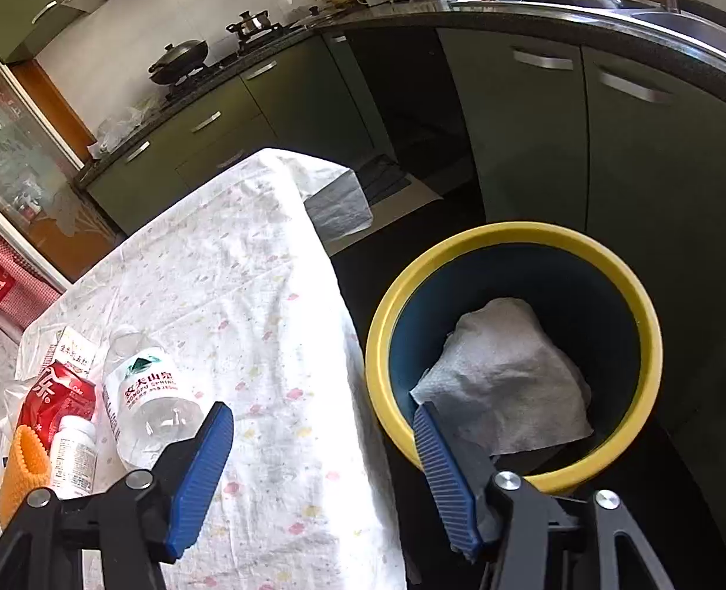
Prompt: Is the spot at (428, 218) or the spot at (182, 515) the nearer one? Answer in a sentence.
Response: The spot at (182, 515) is in front.

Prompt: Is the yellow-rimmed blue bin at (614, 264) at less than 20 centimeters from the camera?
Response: no

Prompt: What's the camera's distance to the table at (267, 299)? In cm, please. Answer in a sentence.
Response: It's 28.7 centimeters away.

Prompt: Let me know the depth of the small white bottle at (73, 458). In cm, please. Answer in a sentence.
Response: The camera is 20.6 centimeters from the small white bottle at (73, 458).

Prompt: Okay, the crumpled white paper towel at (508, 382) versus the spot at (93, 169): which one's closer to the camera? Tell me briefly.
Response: Closer: the crumpled white paper towel at (508, 382)

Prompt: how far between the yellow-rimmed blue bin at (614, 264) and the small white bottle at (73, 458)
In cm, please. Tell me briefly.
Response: About 47.3 centimeters.

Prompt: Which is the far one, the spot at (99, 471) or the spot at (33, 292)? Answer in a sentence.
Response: The spot at (33, 292) sits farther back.

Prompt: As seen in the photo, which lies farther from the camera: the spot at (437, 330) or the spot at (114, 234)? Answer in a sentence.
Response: It would be the spot at (114, 234).

